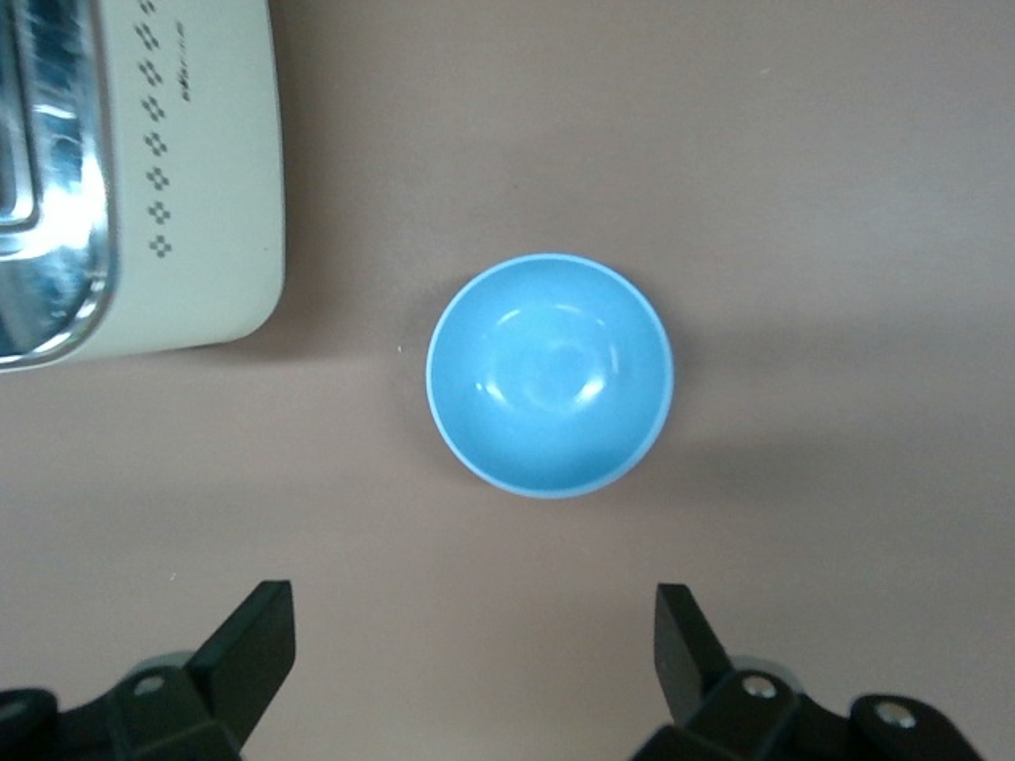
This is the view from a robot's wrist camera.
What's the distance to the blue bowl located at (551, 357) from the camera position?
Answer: The depth is 374mm.
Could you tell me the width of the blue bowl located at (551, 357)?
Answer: Probably around 138mm.
